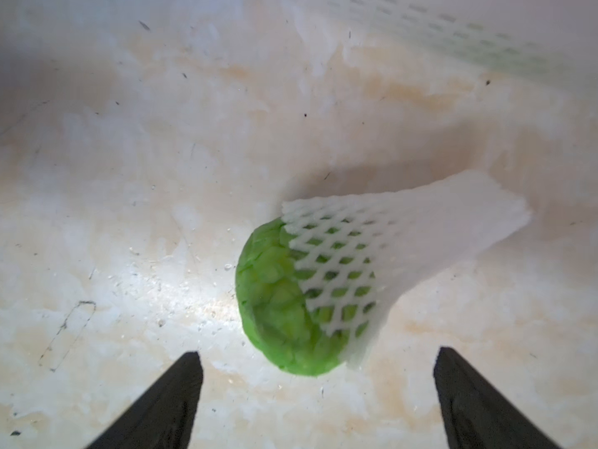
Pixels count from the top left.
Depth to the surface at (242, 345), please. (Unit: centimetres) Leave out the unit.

18.7

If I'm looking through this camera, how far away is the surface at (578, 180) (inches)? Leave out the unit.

6.1

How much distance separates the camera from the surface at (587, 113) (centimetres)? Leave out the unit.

15.0

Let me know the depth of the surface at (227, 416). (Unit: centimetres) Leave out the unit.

19.5

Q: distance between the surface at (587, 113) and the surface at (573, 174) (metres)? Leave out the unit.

0.033

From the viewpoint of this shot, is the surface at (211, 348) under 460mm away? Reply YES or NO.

YES

